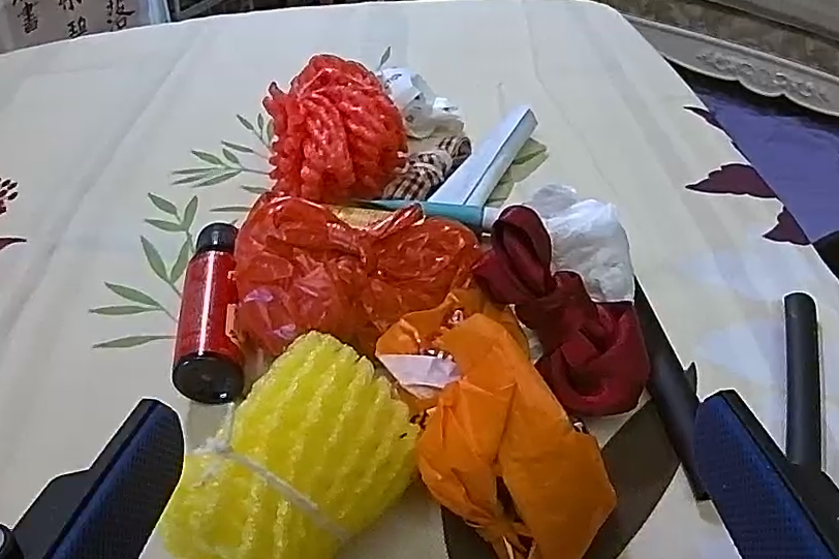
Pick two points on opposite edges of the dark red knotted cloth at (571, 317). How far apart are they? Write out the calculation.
Actual span ≈ 6.9 cm
Endpoints: (502, 213), (632, 407)
Apparent span = sqrt((632 - 502)^2 + (407 - 213)^2) = 234 px
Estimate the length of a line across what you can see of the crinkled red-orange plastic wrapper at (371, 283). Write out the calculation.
Actual span ≈ 6.8 cm
Endpoints: (236, 271), (450, 291)
Apparent span = sqrt((450 - 236)^2 + (291 - 271)^2) = 215 px
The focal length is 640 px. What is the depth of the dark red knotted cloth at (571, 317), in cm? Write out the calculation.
Depth = focal length * actual span / apparent span = 640 * 6.9 / 234 = 18.9 cm
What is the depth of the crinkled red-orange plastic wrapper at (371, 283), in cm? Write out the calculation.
Depth = focal length * actual span / apparent span = 640 * 6.8 / 215 = 20.2 cm
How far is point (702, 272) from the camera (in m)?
0.24
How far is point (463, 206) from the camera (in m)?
0.25
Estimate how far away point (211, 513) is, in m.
0.12
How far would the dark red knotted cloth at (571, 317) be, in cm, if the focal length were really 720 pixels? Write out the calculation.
Depth = focal length * actual span / apparent span = 720 * 6.9 / 234 = 21.2 cm
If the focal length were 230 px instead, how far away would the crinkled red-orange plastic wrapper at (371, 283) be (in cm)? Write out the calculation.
Depth = focal length * actual span / apparent span = 230 * 6.8 / 215 = 7.3 cm
